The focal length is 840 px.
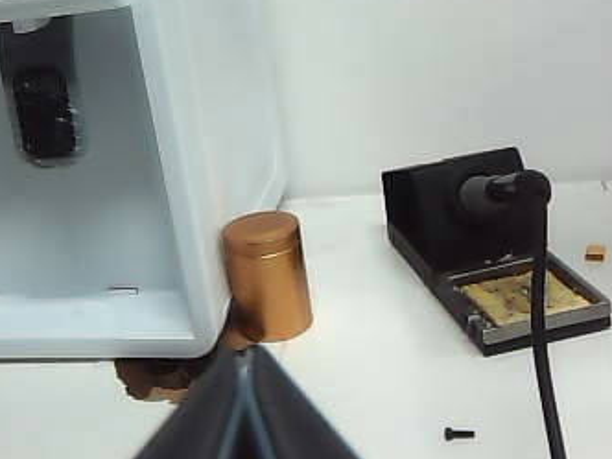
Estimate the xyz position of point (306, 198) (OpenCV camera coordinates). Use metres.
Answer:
(0.001, -0.026, 0.687)

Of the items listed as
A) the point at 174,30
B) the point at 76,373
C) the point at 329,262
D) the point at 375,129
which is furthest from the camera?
the point at 375,129

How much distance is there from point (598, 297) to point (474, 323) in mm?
69

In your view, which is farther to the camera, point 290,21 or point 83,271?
point 290,21

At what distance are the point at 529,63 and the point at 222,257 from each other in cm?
29.0

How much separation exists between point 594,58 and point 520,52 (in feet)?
0.166

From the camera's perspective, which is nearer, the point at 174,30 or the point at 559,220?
the point at 174,30

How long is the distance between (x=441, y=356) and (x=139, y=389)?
0.167m

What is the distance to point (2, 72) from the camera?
0.423 metres

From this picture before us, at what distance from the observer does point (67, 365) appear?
0.501 metres

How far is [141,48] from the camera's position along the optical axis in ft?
1.315

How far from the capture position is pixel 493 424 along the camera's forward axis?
1.379ft

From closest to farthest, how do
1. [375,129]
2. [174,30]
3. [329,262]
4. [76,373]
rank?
[174,30] < [76,373] < [329,262] < [375,129]

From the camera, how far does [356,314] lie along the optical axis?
0.520m

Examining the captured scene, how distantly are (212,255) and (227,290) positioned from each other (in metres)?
0.030

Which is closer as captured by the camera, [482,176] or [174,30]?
[174,30]

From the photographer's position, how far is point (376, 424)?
42.7 cm

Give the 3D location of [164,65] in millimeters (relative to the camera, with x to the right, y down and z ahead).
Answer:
(-70, -81, 407)

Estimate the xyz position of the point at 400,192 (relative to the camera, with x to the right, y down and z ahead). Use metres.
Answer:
(0.061, -0.024, 0.547)

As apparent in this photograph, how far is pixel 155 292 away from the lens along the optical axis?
1.716 ft

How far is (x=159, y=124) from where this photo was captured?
1.374 feet

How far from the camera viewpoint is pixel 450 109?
65.0cm
